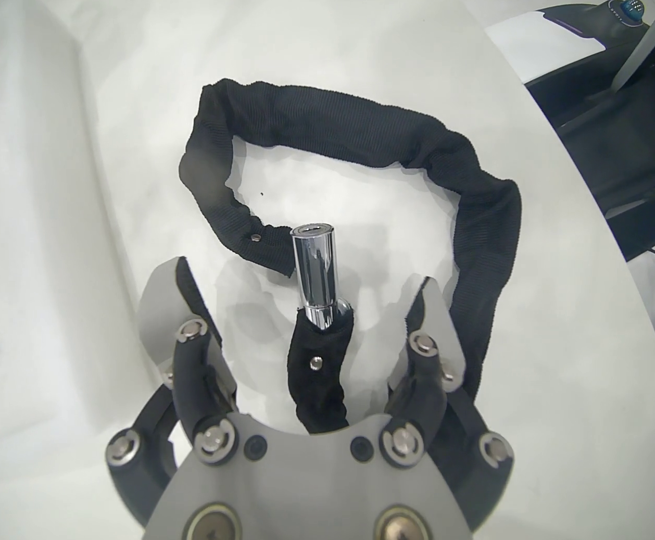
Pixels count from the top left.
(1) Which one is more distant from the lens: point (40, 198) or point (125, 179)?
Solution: Point (125, 179)
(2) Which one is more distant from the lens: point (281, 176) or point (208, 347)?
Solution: Point (281, 176)
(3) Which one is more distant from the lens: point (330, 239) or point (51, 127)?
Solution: Point (51, 127)
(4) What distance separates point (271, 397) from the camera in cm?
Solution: 13.8 cm
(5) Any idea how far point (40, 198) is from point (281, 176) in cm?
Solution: 13.6 cm
